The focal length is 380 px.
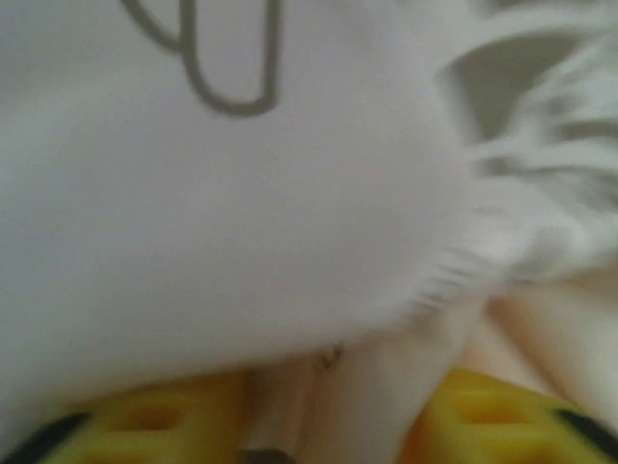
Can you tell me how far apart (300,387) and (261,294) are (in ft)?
0.072

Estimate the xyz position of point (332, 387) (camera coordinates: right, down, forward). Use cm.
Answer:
(0.4, 3.1, 7.5)

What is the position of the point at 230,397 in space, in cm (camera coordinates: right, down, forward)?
(-1.8, 3.5, 7.9)

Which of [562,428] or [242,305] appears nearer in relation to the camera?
[562,428]

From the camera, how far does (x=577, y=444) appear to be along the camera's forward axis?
0.055 meters

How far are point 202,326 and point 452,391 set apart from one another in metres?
0.051

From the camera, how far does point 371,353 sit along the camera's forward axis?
0.075 metres

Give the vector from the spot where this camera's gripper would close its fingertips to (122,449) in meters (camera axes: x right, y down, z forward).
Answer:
(-0.031, -0.001, -0.034)

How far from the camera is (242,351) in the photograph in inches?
3.17

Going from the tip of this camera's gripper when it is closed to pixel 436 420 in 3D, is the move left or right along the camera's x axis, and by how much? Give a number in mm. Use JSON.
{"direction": "right", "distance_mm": 20}

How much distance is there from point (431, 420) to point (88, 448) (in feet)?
0.185

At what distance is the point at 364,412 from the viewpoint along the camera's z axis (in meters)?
0.070

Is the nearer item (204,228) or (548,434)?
(548,434)

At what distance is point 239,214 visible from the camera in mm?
85

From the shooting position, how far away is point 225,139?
88 millimetres

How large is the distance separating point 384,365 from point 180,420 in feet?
0.124

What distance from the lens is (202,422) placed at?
65mm

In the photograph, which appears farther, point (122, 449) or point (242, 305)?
point (242, 305)

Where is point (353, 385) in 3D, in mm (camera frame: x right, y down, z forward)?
(8, 29, 73)

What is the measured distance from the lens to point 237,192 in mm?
86

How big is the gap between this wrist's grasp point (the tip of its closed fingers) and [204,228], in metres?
0.045

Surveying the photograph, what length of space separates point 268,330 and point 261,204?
28mm

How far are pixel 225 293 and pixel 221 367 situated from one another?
0.053 ft

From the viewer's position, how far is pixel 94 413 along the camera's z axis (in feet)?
0.210
